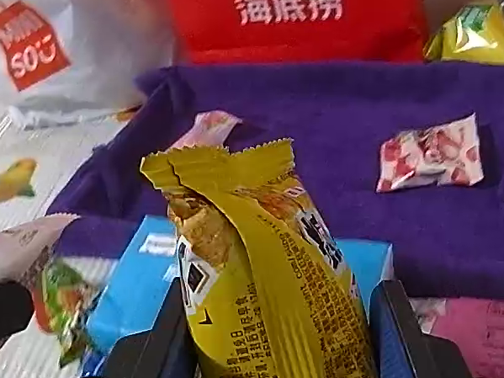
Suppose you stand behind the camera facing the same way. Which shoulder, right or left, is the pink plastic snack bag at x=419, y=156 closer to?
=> right
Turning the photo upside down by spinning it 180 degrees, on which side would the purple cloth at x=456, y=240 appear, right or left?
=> left
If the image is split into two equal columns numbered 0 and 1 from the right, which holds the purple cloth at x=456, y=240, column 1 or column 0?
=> column 0
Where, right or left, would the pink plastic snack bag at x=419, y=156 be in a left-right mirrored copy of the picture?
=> left
